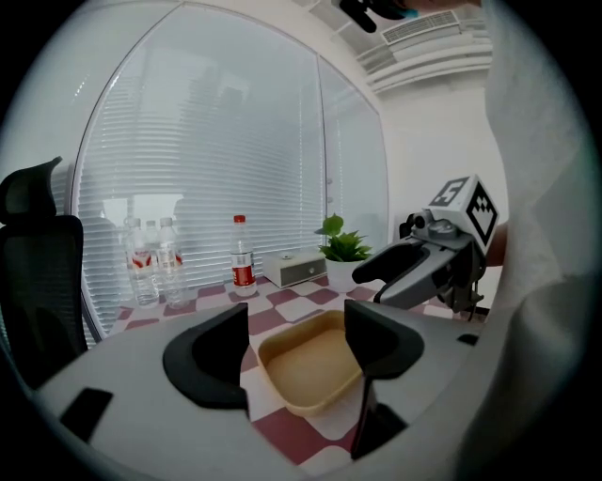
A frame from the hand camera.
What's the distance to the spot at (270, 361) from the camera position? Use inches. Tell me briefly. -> 6.5 in.
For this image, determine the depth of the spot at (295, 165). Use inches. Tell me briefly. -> I'd estimate 24.9 in.
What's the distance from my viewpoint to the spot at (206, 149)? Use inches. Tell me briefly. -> About 15.5 in.
